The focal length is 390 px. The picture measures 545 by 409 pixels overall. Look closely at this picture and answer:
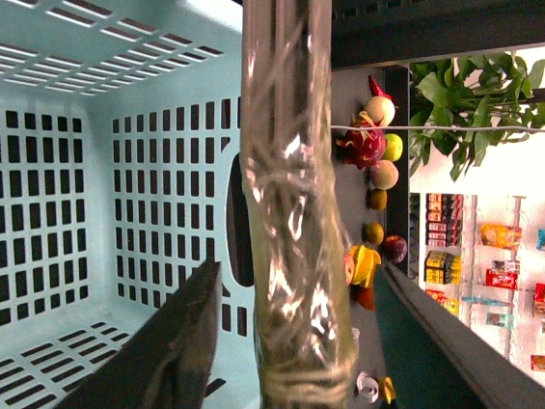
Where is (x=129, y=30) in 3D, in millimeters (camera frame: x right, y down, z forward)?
(-80, -97, 210)

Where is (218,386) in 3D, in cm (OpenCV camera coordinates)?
(-4.1, 13.7, 28.9)

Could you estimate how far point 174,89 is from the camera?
304mm

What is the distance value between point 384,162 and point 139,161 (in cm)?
88.5

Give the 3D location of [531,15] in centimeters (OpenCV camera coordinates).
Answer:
(25.6, -18.6, 38.4)

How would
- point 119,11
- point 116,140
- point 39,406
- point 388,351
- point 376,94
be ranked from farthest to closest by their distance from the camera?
1. point 376,94
2. point 116,140
3. point 39,406
4. point 119,11
5. point 388,351

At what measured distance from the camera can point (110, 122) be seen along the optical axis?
0.35 meters

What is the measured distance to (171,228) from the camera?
33.4cm

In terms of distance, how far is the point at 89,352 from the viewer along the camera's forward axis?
323 millimetres

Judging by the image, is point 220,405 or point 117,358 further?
point 220,405

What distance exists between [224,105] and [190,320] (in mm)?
239

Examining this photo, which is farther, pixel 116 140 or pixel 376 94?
pixel 376 94

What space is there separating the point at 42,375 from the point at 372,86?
1.02 m

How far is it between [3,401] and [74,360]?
0.177 feet

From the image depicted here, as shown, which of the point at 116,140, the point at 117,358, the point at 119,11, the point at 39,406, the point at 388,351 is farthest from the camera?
the point at 116,140

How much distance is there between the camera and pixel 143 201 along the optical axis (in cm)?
34.6

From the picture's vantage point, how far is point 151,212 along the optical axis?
0.34 metres

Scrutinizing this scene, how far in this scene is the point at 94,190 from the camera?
1.172 feet

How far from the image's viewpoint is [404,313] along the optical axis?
0.08m

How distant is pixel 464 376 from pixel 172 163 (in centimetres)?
29.3

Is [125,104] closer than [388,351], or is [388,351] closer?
[388,351]

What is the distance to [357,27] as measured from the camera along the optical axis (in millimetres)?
459
